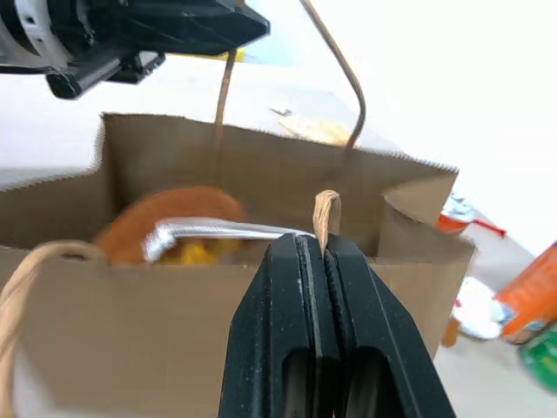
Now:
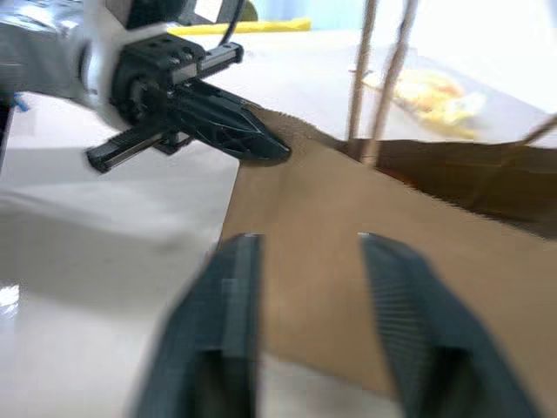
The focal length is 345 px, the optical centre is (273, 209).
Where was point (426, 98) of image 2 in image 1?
hidden
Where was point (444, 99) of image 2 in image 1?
hidden
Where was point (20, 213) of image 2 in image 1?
out of view
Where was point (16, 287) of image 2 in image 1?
out of view
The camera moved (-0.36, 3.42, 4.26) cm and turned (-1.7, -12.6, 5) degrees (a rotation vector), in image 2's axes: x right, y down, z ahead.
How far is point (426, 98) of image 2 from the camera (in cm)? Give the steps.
Match in image 1: hidden, so can't triangulate
Depth by eye ≈ 49.1 cm
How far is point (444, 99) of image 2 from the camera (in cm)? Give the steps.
Match in image 1: hidden, so can't triangulate
Depth by eye ≈ 49.1 cm
